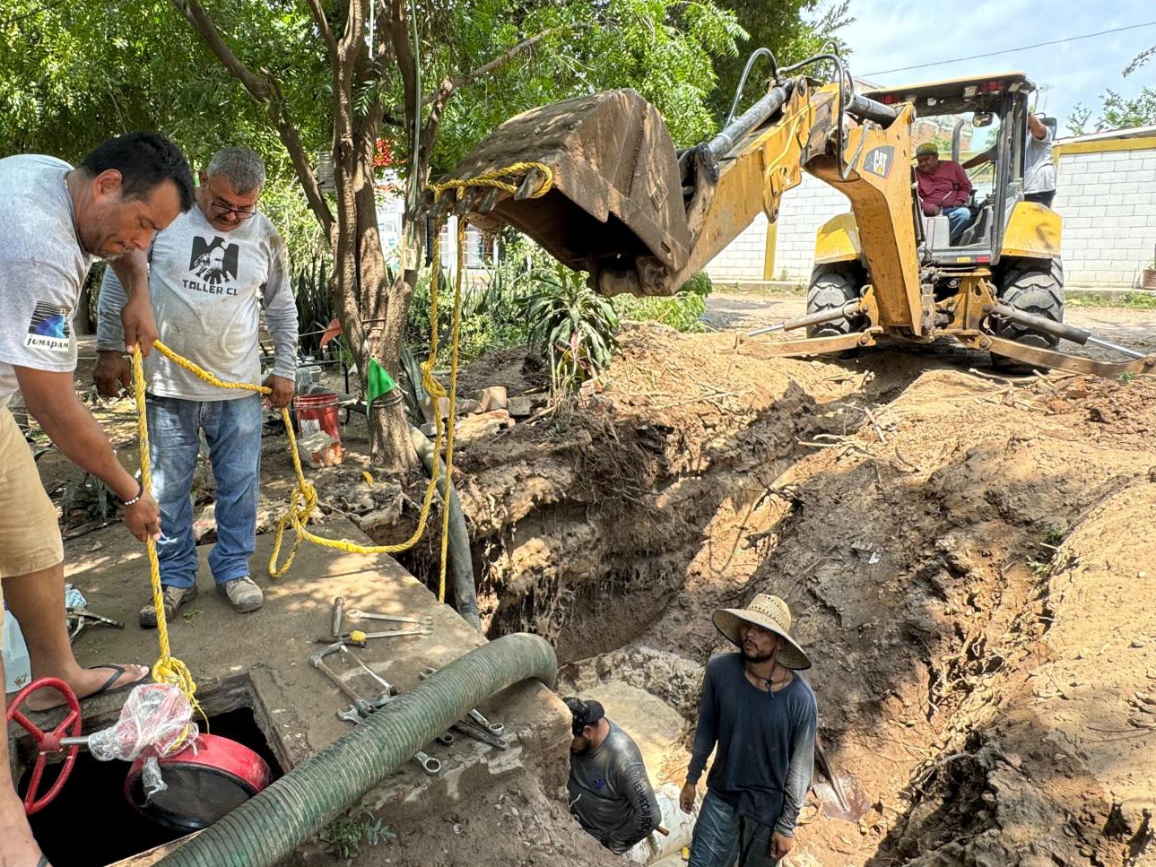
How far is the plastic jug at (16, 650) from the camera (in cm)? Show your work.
Edge pixels: (4, 607), (15, 692)
Physical size ≈ 29.1 cm
Size in the image = √((15 - 4)² + (692 - 607)²) = 86 px
Focal length ≈ 760 px
Depth = focal length × physical size / size in the image = 760 × 29.1 / 86 = 257.2 cm
